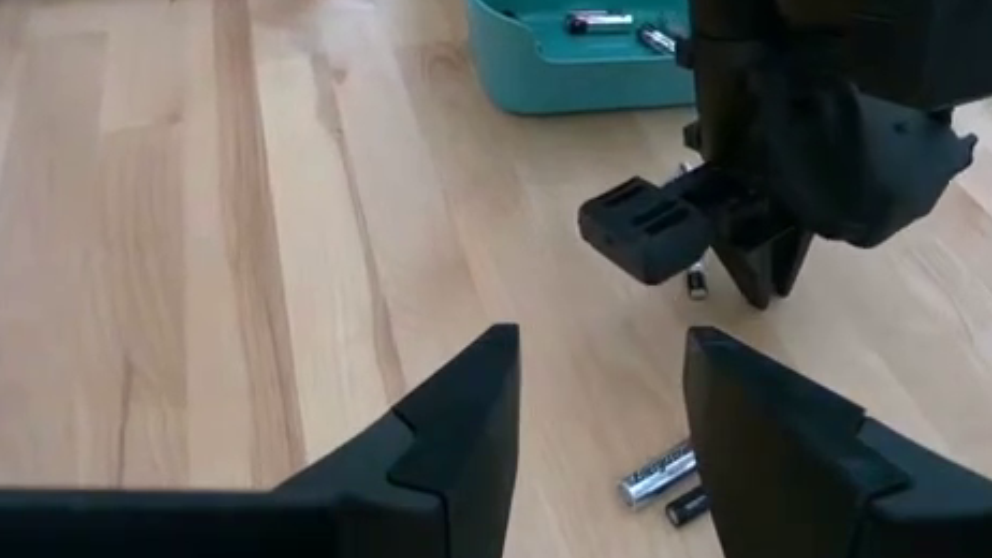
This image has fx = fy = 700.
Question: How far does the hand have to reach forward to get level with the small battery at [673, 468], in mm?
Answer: 144 mm

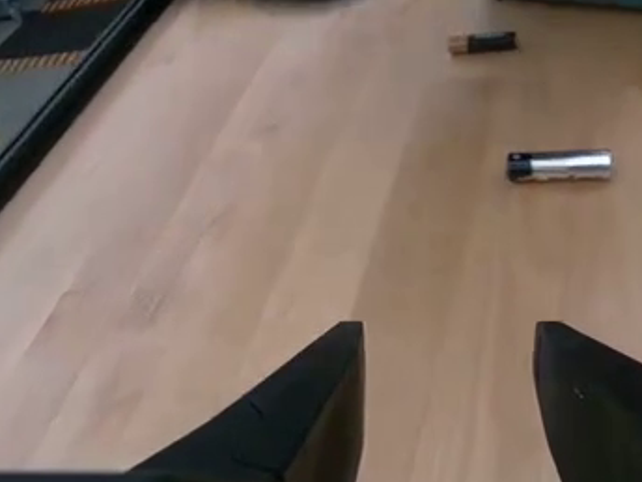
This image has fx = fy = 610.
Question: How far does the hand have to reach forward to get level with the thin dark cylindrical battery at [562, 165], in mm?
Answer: 186 mm

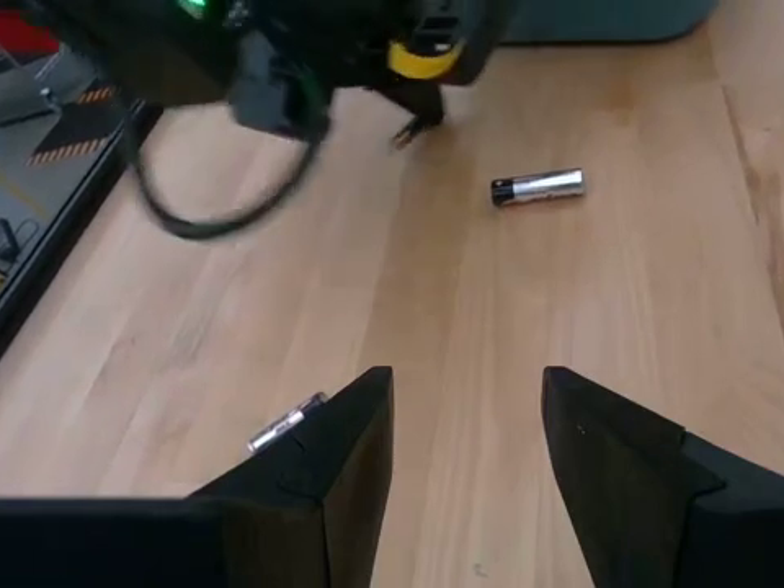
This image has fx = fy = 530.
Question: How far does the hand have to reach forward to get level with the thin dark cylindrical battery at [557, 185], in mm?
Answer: 186 mm

